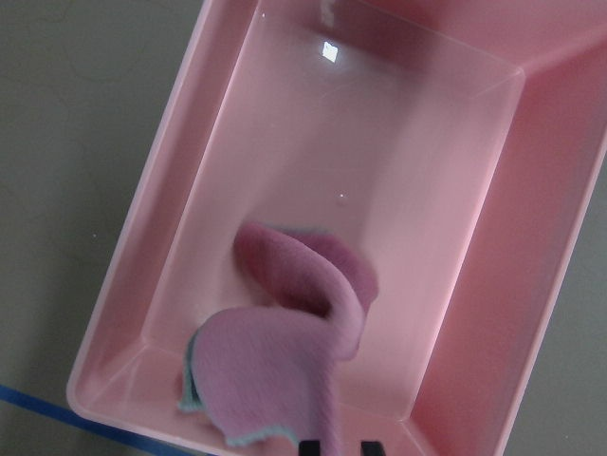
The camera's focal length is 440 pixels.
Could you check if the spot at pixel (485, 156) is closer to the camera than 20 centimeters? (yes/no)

No

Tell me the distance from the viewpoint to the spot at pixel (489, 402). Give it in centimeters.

27.5 centimeters

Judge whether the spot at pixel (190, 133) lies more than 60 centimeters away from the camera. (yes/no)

No

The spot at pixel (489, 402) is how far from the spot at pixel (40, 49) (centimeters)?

39.1 centimeters

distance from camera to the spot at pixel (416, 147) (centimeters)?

34.6 centimeters

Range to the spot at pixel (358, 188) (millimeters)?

341 millimeters

